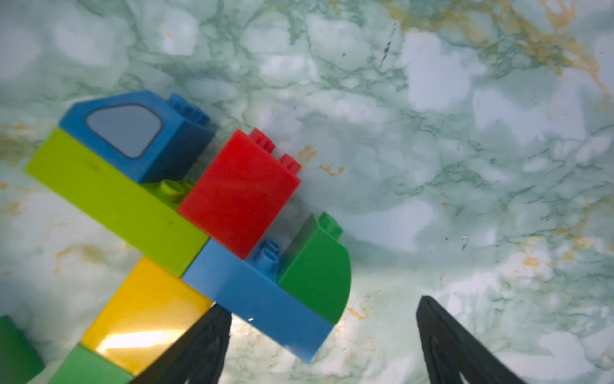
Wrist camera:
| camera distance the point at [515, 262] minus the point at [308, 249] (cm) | 5 |
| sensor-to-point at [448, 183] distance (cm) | 13 |
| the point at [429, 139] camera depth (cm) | 13 |
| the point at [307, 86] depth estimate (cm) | 11 |
